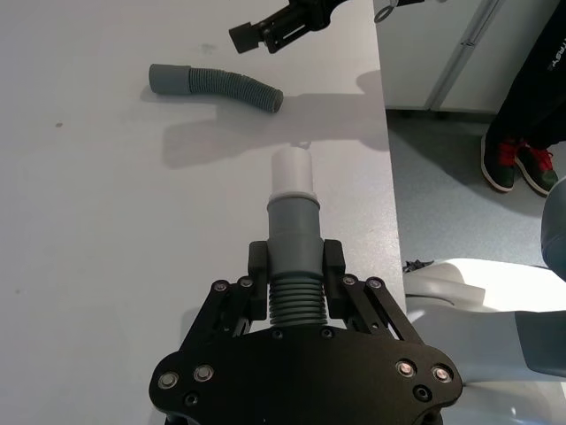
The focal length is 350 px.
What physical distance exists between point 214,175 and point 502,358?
0.592 meters

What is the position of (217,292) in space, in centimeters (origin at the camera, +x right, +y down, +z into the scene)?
(-2.8, 3.3, 14.8)

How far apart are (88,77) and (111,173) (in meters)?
0.128

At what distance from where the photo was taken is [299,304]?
153mm

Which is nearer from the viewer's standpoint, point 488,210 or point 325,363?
point 325,363

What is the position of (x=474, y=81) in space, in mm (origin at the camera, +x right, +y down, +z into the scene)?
(634, -435, 1137)

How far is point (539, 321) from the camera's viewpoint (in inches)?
22.45

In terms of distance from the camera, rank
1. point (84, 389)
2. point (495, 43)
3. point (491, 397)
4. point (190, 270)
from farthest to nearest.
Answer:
point (495, 43)
point (491, 397)
point (190, 270)
point (84, 389)

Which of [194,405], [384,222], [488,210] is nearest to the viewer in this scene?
[194,405]

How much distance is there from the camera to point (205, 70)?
0.325 m

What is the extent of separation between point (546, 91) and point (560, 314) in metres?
0.740

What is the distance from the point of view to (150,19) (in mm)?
404

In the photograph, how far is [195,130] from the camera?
0.324 metres

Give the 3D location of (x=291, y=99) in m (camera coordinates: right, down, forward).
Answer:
(0.009, -0.116, 0.354)

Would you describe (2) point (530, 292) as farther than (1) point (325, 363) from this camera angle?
Yes

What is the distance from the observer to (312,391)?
0.102m

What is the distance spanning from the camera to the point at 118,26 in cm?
39.3

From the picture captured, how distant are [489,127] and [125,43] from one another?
1283 millimetres

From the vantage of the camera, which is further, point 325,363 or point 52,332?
point 52,332

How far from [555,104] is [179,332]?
49.07 inches

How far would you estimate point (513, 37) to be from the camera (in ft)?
3.250

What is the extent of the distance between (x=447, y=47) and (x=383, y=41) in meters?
0.196

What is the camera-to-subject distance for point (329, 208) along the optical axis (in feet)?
0.973
